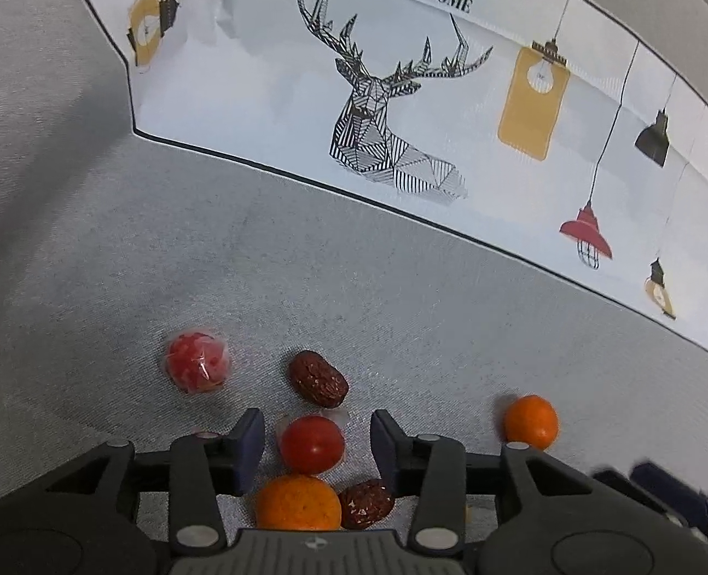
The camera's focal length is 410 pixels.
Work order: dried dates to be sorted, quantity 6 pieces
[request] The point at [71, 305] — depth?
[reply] ~18.4 centimetres
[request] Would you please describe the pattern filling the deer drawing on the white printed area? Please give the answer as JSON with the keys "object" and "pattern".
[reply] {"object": "deer drawing", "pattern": "black geometric shapes filled with lines"}
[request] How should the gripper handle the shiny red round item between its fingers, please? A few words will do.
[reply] Grip it gently to avoid squashing.
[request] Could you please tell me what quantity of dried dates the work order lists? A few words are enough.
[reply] 6 pieces
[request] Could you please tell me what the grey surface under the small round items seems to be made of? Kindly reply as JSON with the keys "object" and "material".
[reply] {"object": "grey surface", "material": "fabric"}
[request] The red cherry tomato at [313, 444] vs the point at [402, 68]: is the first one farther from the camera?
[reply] no
